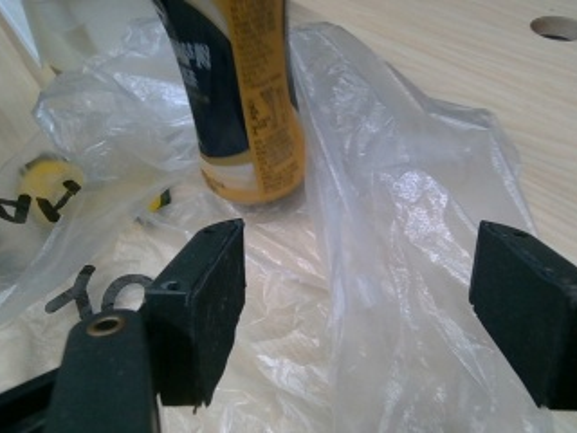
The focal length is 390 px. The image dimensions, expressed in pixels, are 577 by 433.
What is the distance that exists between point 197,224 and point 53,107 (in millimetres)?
97

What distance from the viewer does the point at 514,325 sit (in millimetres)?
75

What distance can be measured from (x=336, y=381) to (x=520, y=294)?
0.107 metres

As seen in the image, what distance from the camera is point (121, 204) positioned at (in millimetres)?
229

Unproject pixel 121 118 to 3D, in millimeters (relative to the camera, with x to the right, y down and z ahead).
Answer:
(-91, -54, 222)

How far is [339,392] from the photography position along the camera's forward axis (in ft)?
0.523

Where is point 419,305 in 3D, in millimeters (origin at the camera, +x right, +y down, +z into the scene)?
(58, 40, 170)

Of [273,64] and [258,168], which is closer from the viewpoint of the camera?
[273,64]

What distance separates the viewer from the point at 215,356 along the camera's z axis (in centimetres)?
7.8

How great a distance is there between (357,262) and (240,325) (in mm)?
62

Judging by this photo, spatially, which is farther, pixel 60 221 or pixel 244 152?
pixel 60 221

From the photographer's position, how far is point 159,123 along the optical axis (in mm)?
236

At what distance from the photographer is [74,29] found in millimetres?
298

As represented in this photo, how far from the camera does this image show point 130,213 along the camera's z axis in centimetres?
23.0

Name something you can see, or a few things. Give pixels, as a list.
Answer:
- clear plastic bag [408,208]

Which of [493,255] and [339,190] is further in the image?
[339,190]

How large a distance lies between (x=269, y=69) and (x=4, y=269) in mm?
148

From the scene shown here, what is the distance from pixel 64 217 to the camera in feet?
0.717
